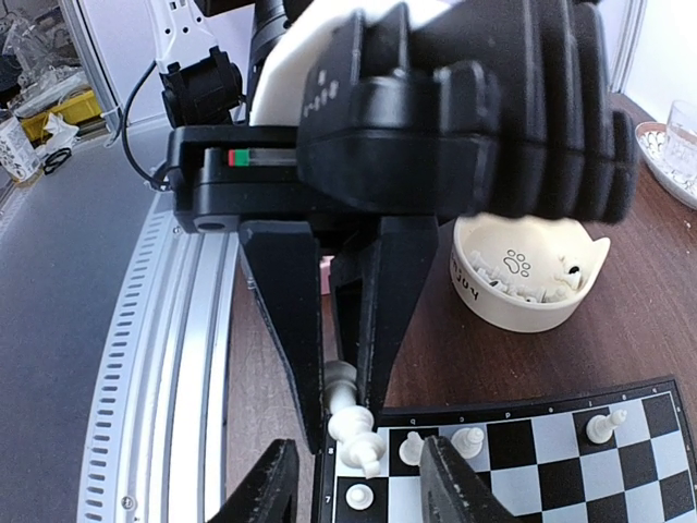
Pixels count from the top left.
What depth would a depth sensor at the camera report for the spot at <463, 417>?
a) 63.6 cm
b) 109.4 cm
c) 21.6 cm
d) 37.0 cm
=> c)
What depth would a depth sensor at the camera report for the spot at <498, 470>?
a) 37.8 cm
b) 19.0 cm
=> b)
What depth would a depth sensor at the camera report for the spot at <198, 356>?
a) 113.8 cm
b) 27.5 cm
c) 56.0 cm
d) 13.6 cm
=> b)
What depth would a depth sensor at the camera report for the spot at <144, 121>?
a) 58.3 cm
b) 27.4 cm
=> a)
